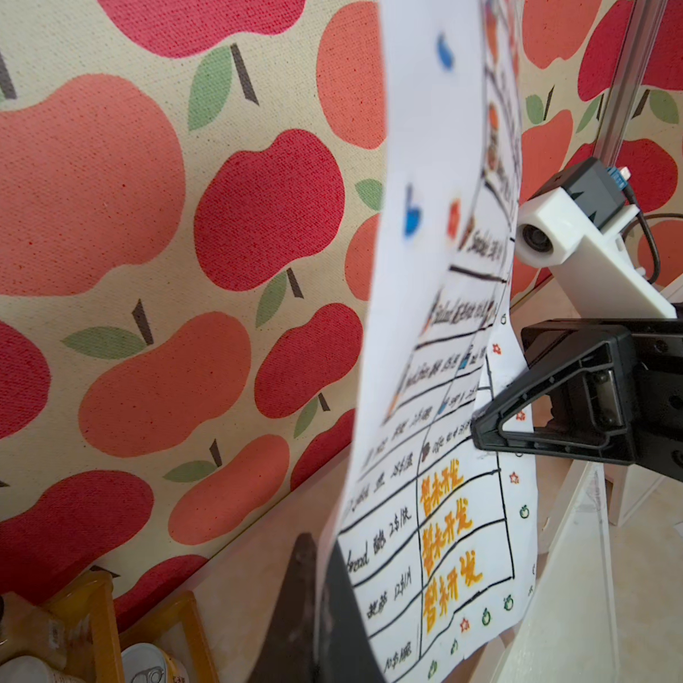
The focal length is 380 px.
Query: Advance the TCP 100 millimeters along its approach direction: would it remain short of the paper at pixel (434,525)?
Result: Nope.
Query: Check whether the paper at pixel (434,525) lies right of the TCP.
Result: Yep.
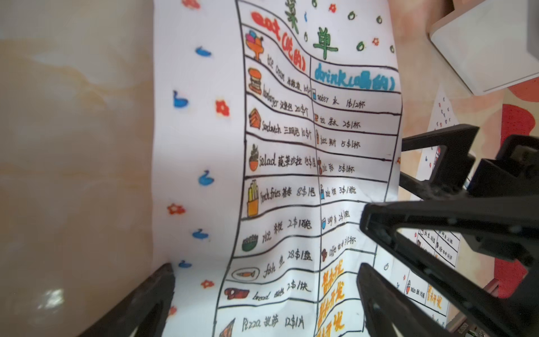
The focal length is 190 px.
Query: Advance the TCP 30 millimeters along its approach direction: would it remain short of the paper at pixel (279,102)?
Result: Yep.
